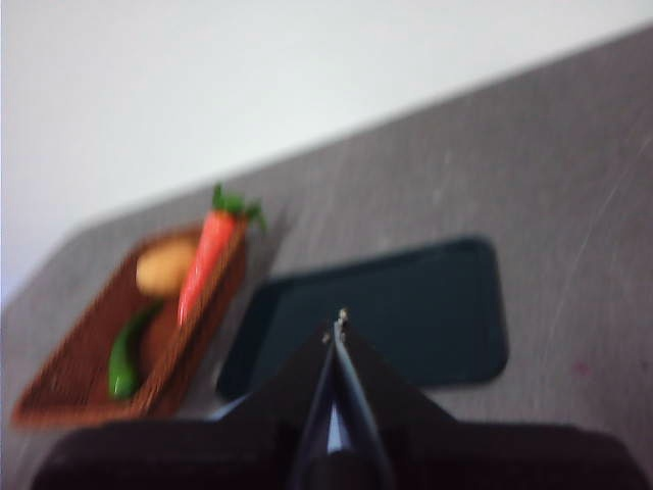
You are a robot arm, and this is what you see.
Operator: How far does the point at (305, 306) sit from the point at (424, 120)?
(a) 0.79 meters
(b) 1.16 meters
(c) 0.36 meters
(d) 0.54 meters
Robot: c
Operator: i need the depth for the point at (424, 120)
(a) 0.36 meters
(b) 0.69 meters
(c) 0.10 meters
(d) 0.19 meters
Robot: b
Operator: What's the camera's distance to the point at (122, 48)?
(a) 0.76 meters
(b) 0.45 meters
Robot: a
